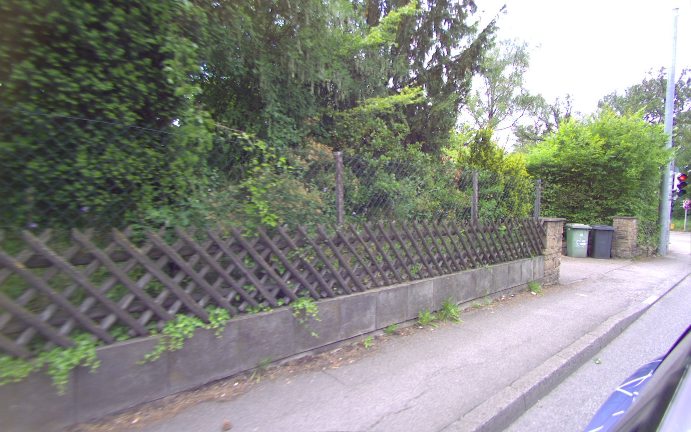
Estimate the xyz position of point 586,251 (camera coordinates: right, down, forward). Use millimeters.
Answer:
(7809, 1215, 11369)

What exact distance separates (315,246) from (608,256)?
11.8m

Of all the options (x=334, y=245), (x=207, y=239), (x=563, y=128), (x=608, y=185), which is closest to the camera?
(x=207, y=239)

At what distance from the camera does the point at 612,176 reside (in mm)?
11616

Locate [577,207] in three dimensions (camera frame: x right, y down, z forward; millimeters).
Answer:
(8037, -132, 12123)

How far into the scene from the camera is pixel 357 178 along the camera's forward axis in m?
4.92

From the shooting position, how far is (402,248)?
13.4 feet

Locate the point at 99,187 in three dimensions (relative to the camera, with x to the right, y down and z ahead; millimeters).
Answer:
(-1811, -175, 2683)

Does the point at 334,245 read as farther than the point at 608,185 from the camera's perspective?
No

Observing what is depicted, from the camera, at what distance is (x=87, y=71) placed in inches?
90.5

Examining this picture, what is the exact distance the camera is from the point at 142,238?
2445 millimetres

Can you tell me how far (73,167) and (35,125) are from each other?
32cm

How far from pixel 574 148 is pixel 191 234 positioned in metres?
12.9

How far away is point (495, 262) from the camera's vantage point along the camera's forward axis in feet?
18.6

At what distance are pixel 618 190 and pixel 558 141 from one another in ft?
7.95

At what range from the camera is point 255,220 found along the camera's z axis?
3.00 m

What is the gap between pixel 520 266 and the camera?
230 inches

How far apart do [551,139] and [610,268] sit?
5905mm

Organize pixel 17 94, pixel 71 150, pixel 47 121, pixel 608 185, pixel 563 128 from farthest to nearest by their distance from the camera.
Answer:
pixel 563 128 > pixel 608 185 > pixel 71 150 > pixel 47 121 > pixel 17 94

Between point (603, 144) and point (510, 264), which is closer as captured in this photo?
point (510, 264)

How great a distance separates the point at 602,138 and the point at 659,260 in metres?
4.09

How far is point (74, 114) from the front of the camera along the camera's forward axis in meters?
2.35

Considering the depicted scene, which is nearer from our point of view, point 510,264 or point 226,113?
point 226,113
